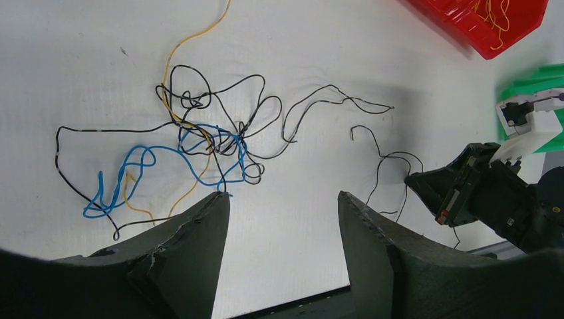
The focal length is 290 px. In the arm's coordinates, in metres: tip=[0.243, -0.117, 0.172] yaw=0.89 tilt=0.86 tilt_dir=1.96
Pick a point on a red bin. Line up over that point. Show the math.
Red bin: at (453, 12)
Where the gripper would land: (210, 161)
Offset right in the picture ≈ 0.292 m
Offset up in the picture ≈ 0.170 m
Picture right, in the arm's axes = (cos(yaw), sin(yaw)) = (cos(0.89), sin(0.89)) = (0.629, 0.777)
Picture up, in the arm's axes = (-sin(yaw), cos(yaw)) = (-0.777, 0.629)
Move = offset right · picture right + offset up · picture up = 0.292 · (0.629, 0.777) + 0.170 · (-0.777, 0.629) = (0.052, 0.334) m
Goal = tip + move = (0.243, -0.117) + (0.052, 0.334) = (0.295, 0.217) m
Length of the move = √(0.052² + 0.334²) = 0.338 m
Lined up to begin with (within 0.02 m)? 0.338 ≥ 0.02, so no
